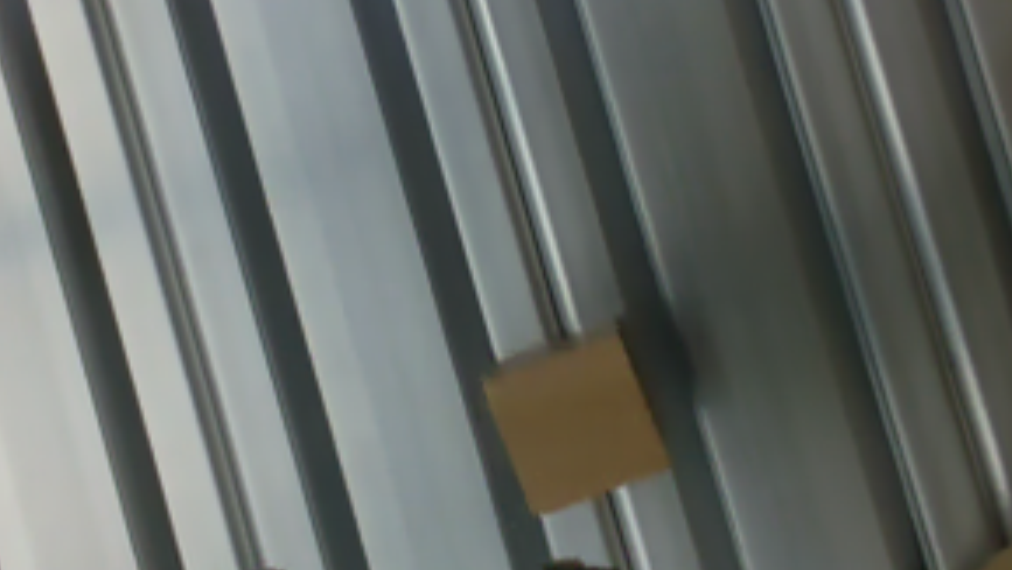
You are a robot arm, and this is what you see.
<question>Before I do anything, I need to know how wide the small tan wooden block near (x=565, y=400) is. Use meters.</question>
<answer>0.030 m</answer>
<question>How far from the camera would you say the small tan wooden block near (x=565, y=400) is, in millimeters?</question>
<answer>327 mm</answer>
